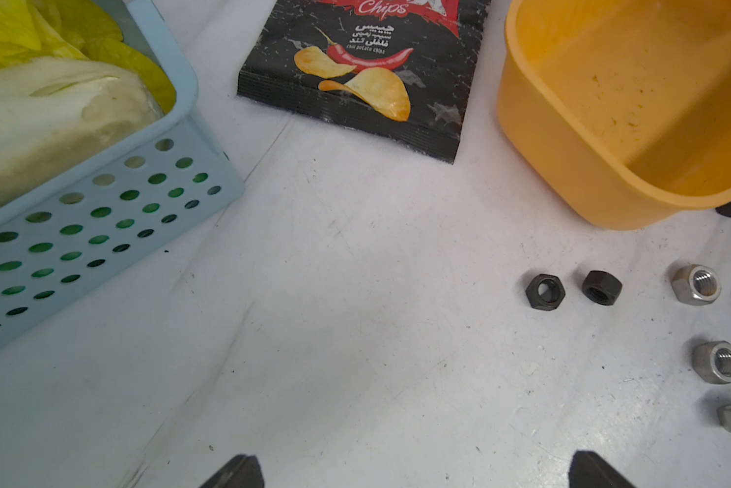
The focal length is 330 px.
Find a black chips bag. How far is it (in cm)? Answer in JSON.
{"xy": [365, 54], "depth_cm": 23.7}
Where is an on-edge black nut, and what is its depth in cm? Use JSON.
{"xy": [545, 300], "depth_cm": 22.1}
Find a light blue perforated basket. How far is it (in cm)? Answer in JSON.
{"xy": [24, 261], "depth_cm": 15.8}
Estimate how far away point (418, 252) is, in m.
0.224
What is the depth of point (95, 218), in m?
0.163
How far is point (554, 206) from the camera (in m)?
0.236
